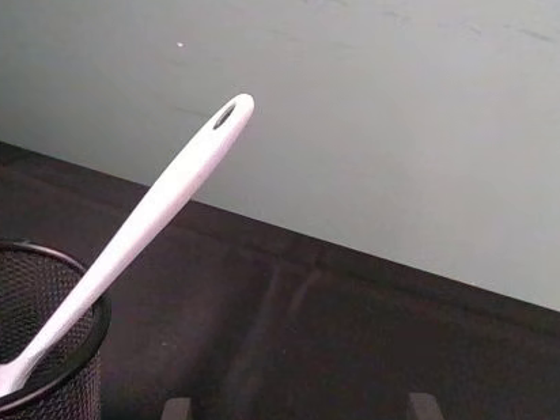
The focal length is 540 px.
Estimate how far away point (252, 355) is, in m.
0.322
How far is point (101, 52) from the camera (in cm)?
77.2
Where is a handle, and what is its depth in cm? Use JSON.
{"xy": [211, 143], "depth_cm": 17.5}
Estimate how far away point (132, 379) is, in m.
0.300
